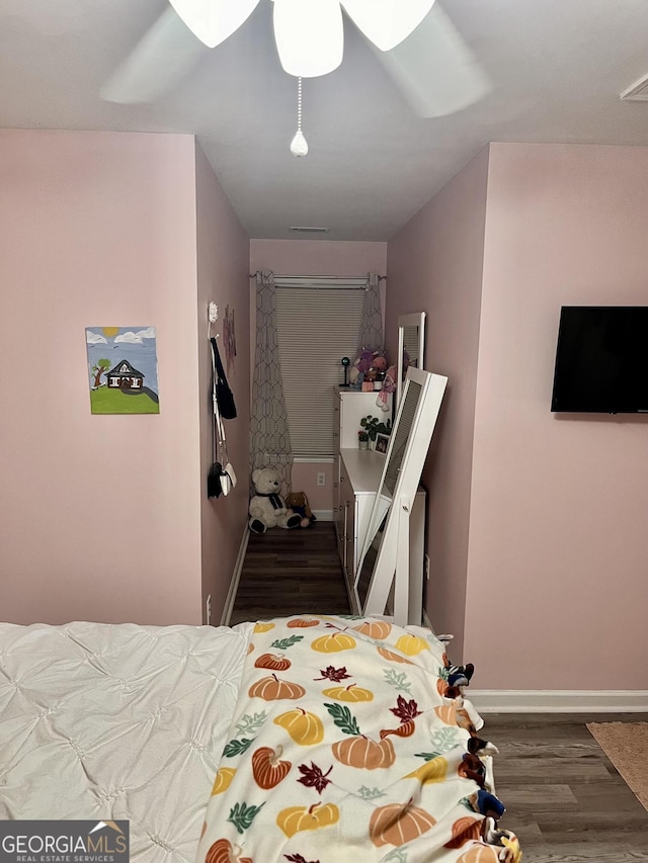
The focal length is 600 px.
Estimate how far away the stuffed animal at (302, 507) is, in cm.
535.2
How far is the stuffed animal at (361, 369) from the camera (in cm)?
500.0
